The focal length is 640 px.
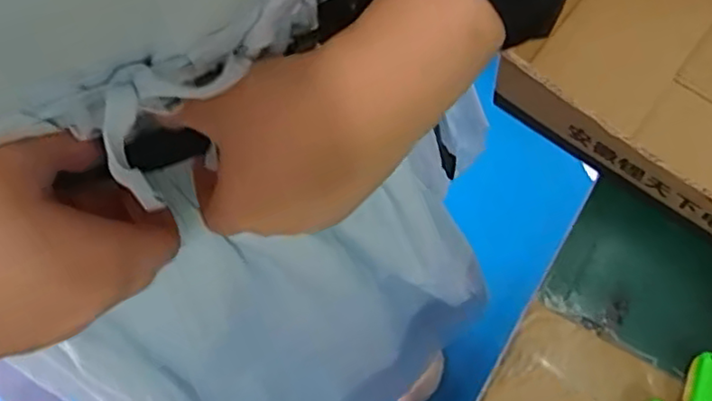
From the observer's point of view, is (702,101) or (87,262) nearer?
(87,262)

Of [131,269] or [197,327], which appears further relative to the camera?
[197,327]

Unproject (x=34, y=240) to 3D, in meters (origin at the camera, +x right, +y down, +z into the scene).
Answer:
(-0.108, 0.014, 0.240)

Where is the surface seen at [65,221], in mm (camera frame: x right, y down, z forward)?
(-101, 8, 246)

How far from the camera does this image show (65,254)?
0.245 m

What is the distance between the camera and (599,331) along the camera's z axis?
42.0 cm

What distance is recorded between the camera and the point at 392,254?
45.2cm

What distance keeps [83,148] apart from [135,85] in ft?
0.226

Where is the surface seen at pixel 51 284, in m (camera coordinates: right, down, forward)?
(-0.106, 0.030, 0.247)

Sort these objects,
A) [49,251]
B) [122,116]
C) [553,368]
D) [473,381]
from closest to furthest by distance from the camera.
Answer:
[122,116] → [49,251] → [553,368] → [473,381]

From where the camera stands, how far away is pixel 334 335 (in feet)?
1.739

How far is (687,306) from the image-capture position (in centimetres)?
41.8

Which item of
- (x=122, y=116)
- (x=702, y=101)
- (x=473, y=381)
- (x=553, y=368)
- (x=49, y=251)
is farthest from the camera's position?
(x=473, y=381)

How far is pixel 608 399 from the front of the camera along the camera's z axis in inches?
15.81

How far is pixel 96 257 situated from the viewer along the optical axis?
0.830ft

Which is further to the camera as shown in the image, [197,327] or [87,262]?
[197,327]

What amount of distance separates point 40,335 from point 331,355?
32.2 cm

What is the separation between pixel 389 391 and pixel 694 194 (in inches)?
17.47

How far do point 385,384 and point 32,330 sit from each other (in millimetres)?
488

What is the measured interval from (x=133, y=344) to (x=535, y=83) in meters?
0.292

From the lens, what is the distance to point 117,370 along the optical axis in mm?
398

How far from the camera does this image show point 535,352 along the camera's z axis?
0.418 meters
